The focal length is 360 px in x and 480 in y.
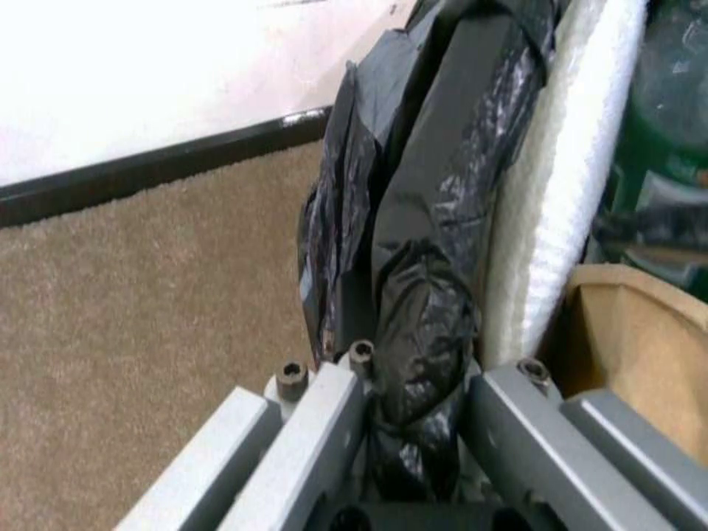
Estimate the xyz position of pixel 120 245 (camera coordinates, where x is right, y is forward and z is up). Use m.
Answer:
(-0.276, 0.423, 0.017)

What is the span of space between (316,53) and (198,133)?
6.28 inches

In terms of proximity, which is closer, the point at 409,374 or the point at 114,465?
the point at 409,374

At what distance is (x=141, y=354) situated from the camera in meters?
0.404

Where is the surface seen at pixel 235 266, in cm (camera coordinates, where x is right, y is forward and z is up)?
(-14.9, 45.7, -0.2)

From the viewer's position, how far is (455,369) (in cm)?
8.4

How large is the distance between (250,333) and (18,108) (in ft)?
0.884

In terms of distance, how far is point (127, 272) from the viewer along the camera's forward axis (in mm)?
419

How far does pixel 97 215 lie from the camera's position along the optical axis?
42.3cm

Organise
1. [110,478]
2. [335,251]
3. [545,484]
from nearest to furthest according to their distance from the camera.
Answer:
[545,484], [335,251], [110,478]

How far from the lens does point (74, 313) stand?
394 millimetres

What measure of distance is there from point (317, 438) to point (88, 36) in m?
0.329

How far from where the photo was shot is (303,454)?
7.0 centimetres

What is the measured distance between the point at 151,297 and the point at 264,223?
152 mm

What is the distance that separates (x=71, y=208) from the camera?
41.1cm

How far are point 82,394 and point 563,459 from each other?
1.511 ft

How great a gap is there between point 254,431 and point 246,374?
1.240 feet

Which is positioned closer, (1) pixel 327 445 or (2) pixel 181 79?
(1) pixel 327 445

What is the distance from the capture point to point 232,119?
441mm

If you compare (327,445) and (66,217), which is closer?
(327,445)

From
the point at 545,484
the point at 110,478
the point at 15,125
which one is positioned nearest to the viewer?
the point at 545,484

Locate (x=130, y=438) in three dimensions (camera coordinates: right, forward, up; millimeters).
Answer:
(-240, 383, -141)

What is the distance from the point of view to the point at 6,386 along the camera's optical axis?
36.3 centimetres
